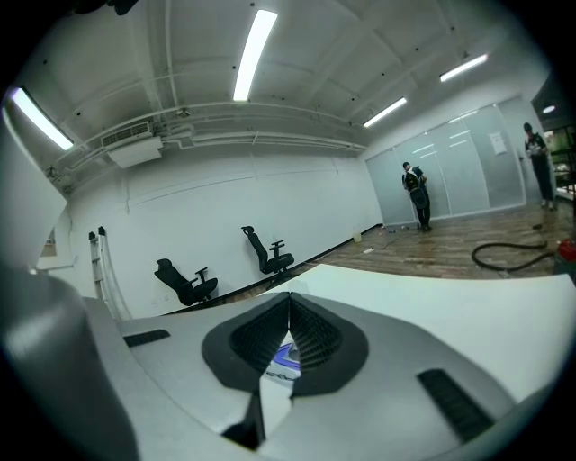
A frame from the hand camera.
(1) What's the straight distance from pixel 234,267 over to pixel 401,281? (Unit: m) Use a full sentence.
Solution: The 3D distance between pixel 234,267 and pixel 401,281 comes to 2.42 metres.
(2) What's the straight distance from pixel 344,107 over to pixel 293,112? (Unit: m) Use a full sentence.
Solution: The 3D distance between pixel 344,107 and pixel 293,112 comes to 1.57 metres.
(3) What's the straight distance from pixel 320,258 over to pixel 341,163? (Unit: m) Use a full sentence.
Solution: The 3D distance between pixel 320,258 and pixel 341,163 comes to 2.93 metres.
(4) Which one is less deep in the scene, pixel 310,138 or pixel 401,281? Use a full sentence.
Solution: In the comparison between pixel 310,138 and pixel 401,281, the closer to the camera is pixel 401,281.
(5) How far into the scene is pixel 320,258, counting from the camera? (Unit: m) Use a full sentence.
Solution: Looking through the camera, pixel 320,258 is about 2.89 metres away.
